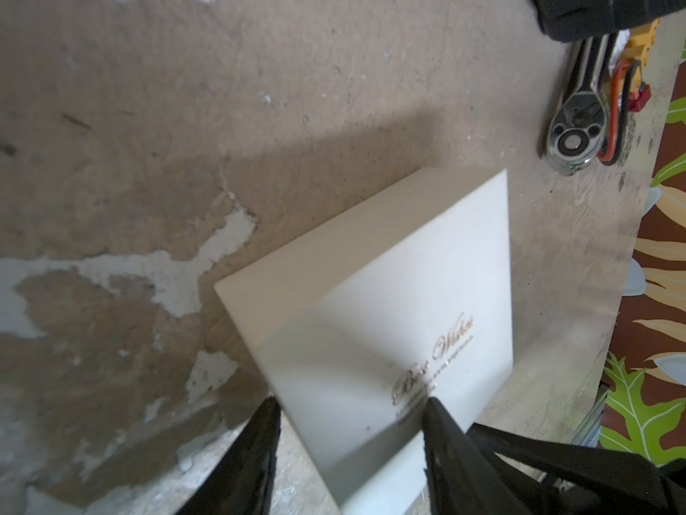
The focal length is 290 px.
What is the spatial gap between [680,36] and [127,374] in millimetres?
564

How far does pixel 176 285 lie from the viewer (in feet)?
0.260

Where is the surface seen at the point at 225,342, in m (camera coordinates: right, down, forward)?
(-0.036, 0.024, 0.090)

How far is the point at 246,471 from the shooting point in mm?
71

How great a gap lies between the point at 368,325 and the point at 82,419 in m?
0.074

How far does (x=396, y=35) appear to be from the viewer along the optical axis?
3.95 inches

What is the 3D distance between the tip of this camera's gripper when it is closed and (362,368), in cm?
3.0

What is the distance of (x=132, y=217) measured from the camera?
0.232ft

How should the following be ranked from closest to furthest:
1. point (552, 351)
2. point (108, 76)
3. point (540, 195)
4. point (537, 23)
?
point (108, 76), point (537, 23), point (540, 195), point (552, 351)

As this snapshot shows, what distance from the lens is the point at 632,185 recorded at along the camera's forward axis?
31.3 centimetres

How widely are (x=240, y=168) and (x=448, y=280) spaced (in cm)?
6.9

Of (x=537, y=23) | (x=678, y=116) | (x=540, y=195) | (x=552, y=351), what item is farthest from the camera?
(x=678, y=116)

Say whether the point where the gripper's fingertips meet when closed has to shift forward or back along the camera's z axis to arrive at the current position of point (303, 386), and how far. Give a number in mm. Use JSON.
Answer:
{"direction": "back", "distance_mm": 29}

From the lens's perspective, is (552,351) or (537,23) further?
(552,351)

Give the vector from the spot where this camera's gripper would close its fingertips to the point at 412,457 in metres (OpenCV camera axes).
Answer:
(0.019, 0.014, 0.001)

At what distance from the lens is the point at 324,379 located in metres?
0.070

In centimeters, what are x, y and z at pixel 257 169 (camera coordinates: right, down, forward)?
(-2.5, -2.4, 8.4)

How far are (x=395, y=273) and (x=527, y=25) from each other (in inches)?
6.14

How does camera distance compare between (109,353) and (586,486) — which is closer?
(109,353)

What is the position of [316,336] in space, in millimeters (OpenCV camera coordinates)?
(-6, 17, 66)

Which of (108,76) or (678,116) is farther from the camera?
(678,116)

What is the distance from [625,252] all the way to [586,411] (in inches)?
9.28

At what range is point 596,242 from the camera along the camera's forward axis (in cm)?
27.9

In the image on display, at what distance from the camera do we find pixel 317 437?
0.072 metres

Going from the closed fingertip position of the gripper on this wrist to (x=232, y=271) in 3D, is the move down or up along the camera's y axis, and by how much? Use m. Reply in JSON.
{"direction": "up", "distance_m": 0.045}

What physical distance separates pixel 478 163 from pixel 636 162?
31.1cm

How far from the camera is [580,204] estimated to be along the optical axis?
0.233m
